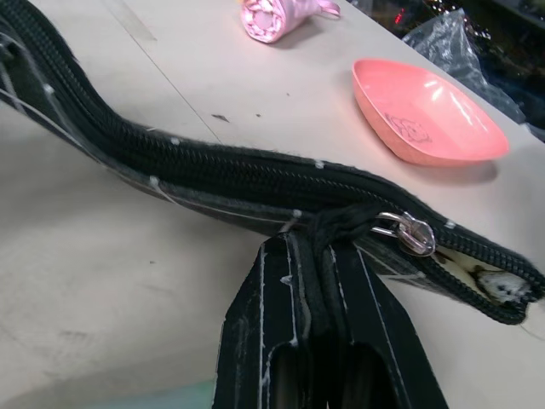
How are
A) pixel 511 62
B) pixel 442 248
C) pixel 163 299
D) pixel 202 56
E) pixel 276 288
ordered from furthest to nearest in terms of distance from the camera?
pixel 511 62
pixel 202 56
pixel 163 299
pixel 442 248
pixel 276 288

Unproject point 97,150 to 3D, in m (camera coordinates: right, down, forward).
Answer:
(-0.042, -0.013, 0.081)

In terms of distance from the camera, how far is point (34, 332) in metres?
0.135

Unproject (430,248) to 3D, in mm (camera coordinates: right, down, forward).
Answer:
(40, 11, 83)

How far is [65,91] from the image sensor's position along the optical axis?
0.264ft

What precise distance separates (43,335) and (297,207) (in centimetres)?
12.2

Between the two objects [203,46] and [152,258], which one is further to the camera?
[203,46]

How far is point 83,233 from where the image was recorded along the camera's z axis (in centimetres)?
16.7

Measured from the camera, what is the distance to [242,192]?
0.083 m

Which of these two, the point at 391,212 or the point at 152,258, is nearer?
the point at 391,212

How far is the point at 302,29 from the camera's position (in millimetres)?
404

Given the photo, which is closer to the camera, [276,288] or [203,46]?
[276,288]

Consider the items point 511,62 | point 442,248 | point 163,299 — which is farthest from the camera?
point 511,62

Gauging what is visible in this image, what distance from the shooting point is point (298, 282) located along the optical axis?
0.067m

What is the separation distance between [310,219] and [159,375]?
0.329ft

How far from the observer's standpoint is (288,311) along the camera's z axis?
0.060m

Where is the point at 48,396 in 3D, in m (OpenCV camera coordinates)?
(-0.081, 0.071, 0.123)

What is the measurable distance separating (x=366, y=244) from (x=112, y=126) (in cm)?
7.1

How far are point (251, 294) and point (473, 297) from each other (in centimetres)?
6.5

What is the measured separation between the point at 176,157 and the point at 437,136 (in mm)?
317

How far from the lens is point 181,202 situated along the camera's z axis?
8.7cm

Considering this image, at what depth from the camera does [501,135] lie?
0.316 m

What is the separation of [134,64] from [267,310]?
0.886ft
